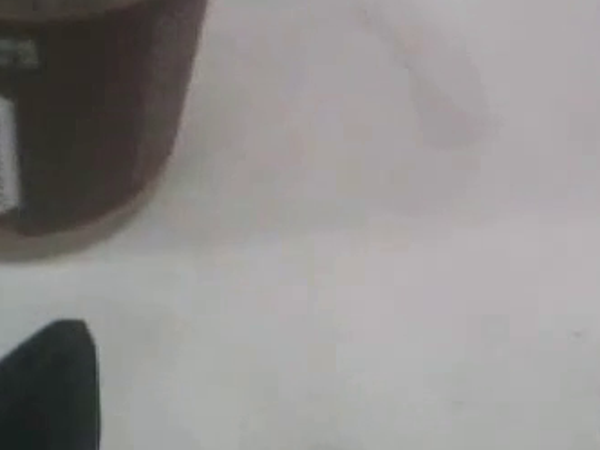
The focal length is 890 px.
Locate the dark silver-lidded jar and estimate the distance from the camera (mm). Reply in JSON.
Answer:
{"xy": [13, 18], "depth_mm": 136}

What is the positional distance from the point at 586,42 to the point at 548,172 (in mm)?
59

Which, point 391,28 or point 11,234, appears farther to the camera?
point 391,28

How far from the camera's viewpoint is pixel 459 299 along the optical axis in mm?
238

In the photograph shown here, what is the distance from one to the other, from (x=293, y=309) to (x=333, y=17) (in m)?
0.10

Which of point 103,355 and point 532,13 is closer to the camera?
point 103,355

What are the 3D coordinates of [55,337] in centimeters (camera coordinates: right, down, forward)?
(-2.9, 1.3, 11.1)

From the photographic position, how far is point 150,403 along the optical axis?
0.685 feet

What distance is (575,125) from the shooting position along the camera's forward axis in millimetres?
276

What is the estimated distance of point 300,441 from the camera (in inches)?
8.34

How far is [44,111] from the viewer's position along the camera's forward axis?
0.523 feet

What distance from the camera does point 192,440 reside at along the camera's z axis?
0.21 meters

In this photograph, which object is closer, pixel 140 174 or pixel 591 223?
pixel 140 174

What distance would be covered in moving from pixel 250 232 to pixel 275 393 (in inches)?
1.68

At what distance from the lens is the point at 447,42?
0.922 ft

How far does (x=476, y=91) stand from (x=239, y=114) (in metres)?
0.08

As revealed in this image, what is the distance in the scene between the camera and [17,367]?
4.04 inches

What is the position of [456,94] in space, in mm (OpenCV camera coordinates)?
(48, -40, 271)
